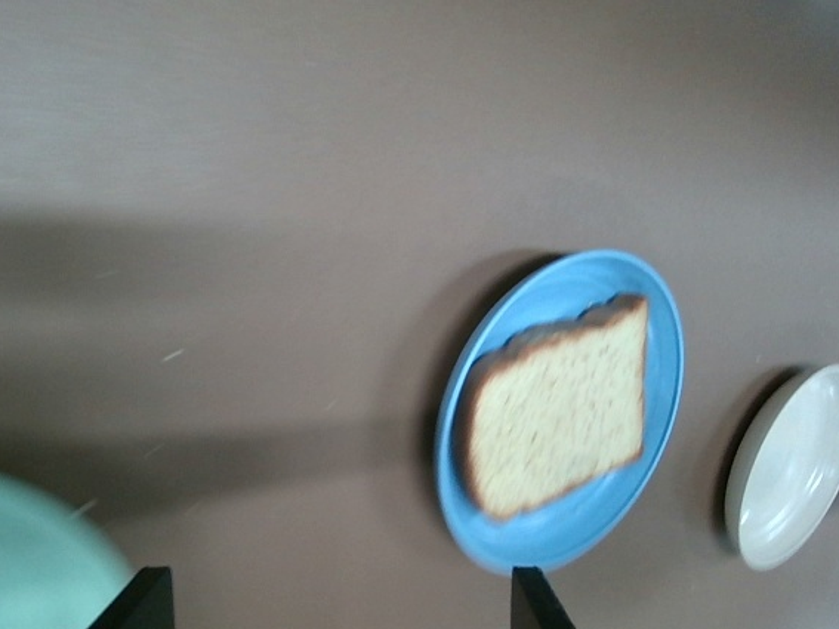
- Am I to the right of the slice located at (551, 410), meaning I should slide left?
- no
- Am I to the right of the blue plate located at (548, 536), meaning I should slide left?
- no
- How far forward until the jaws are level with the slice located at (551, 410)?
- Depth-wise, along the approach, the slice located at (551, 410) lies in front of the fingers by 166 mm.
- Find how much the slice located at (551, 410) is above or below the end effector axis, per the wrist camera.
- Relative to where the jaws point in the wrist view, the slice located at (551, 410) is 20 mm up.
- Find the depth of the blue plate located at (548, 536).
- Looking through the camera, the blue plate located at (548, 536) is about 376 mm away.
